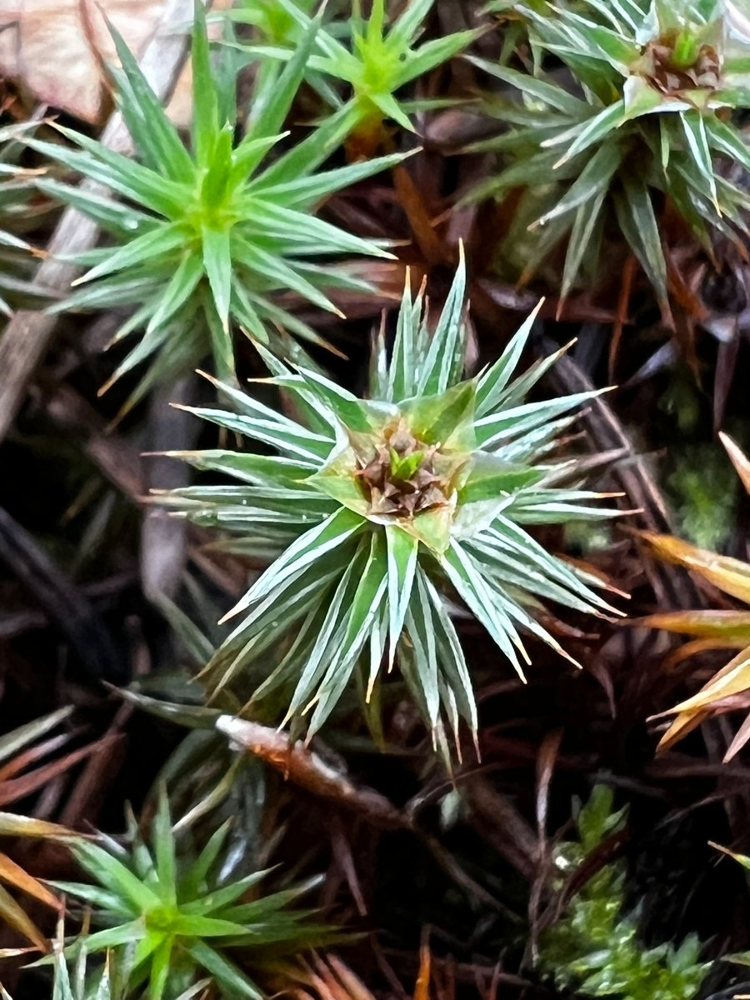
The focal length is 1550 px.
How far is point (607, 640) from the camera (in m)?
0.063
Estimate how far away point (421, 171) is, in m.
0.065
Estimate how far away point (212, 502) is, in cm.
5.7
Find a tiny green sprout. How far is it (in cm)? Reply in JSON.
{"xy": [389, 523], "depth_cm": 5.2}
